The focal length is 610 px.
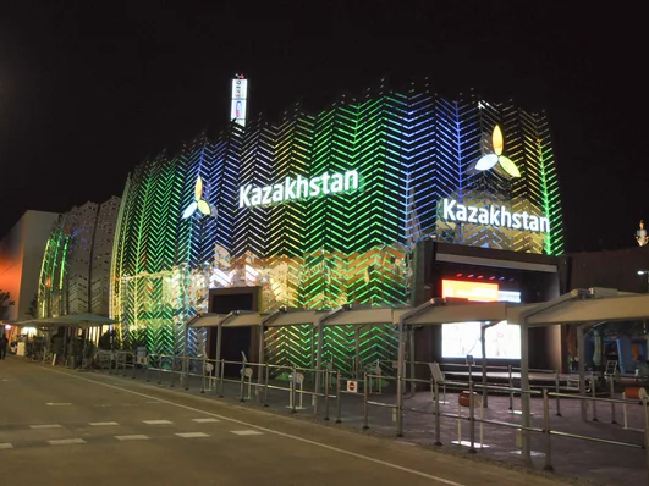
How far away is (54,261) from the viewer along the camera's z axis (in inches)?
2238

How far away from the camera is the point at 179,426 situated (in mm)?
11679

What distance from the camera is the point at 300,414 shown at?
13894 mm

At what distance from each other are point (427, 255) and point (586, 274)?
2978 centimetres

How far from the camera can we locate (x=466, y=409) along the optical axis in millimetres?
15498

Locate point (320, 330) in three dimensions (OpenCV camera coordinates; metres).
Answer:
(-0.09, 2.12, 14.69)

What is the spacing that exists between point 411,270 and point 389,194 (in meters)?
2.91

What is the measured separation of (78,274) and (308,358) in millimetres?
31872

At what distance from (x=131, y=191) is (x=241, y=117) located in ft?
35.2

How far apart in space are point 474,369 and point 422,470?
13827 mm

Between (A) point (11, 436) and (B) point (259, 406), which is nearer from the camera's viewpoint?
(A) point (11, 436)

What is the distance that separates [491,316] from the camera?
415 inches

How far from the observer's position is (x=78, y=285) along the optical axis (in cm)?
4851

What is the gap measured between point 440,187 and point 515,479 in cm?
1503

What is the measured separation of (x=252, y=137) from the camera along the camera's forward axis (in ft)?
92.8

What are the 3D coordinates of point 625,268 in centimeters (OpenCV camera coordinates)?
(2178, 181, 4376)

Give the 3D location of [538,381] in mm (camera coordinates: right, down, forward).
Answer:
(7351, 4766, 20776)

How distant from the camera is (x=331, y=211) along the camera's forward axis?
23639mm

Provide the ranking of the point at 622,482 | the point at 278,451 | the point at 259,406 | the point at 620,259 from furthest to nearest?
the point at 620,259 > the point at 259,406 > the point at 278,451 > the point at 622,482

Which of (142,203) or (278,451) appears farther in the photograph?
(142,203)

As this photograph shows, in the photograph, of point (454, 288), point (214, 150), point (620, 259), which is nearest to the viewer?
point (454, 288)

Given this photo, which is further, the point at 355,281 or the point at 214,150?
the point at 214,150

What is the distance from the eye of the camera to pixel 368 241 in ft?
72.9
